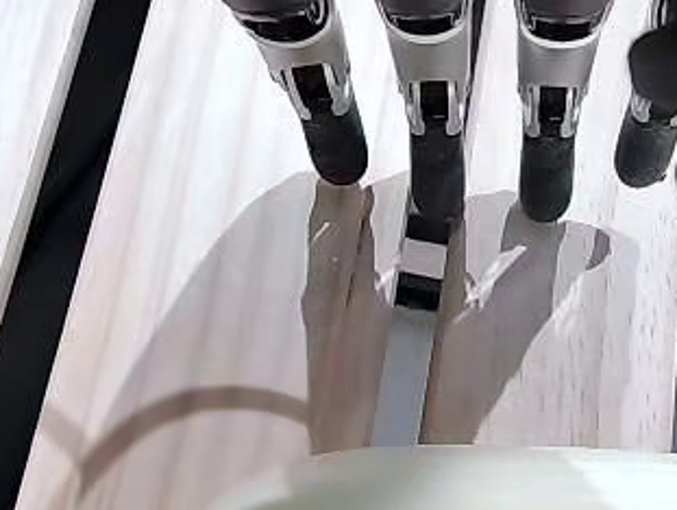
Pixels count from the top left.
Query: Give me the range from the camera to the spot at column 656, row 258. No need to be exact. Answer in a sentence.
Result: Seen from the camera, the spot at column 656, row 258 lies at a depth of 0.19 m.
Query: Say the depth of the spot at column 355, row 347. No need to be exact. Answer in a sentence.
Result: Along the camera's viewing axis, the spot at column 355, row 347 is 0.19 m out.
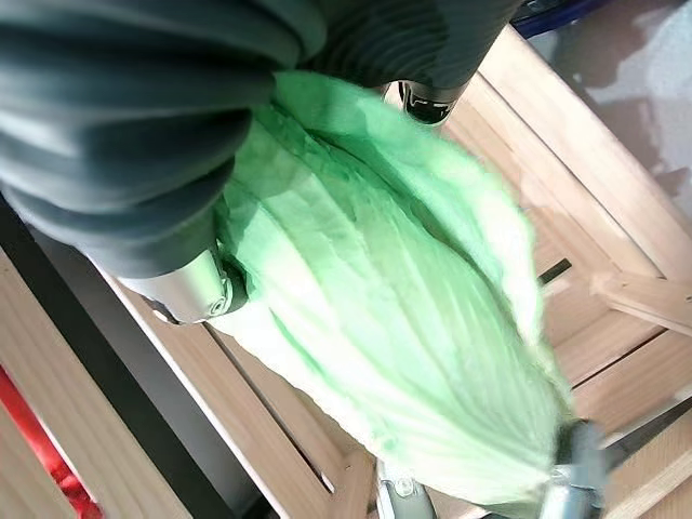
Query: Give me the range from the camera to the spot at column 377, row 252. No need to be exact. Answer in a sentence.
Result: Seen from the camera, the spot at column 377, row 252 lies at a depth of 0.09 m.
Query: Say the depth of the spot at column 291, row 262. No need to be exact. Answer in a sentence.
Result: Along the camera's viewing axis, the spot at column 291, row 262 is 0.09 m out.
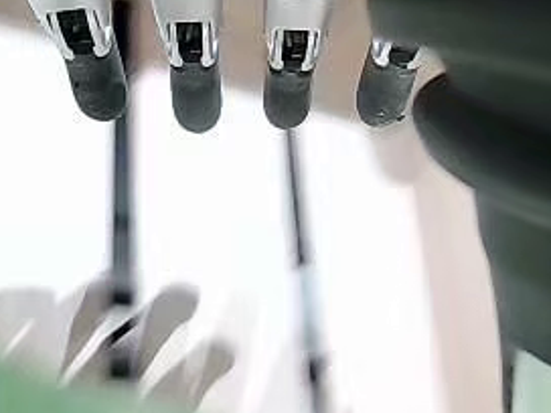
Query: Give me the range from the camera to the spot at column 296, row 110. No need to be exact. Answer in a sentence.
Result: Seen from the camera, the spot at column 296, row 110 lies at a depth of 0.18 m.
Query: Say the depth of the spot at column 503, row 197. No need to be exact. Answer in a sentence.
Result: Along the camera's viewing axis, the spot at column 503, row 197 is 0.07 m out.
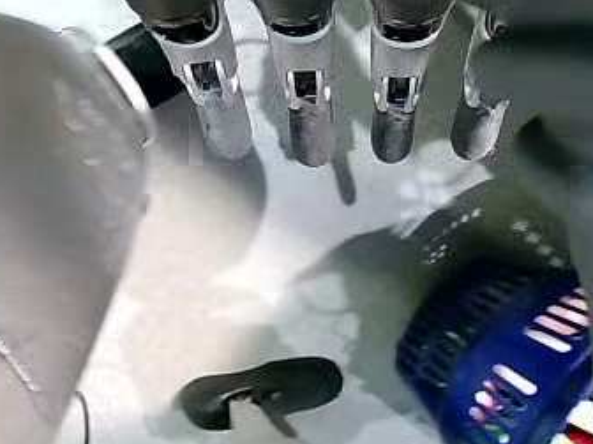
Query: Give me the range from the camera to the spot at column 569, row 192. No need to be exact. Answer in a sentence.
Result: Seen from the camera, the spot at column 569, row 192 lies at a depth of 0.06 m.
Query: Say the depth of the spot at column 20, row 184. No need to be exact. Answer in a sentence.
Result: Along the camera's viewing axis, the spot at column 20, row 184 is 0.13 m out.
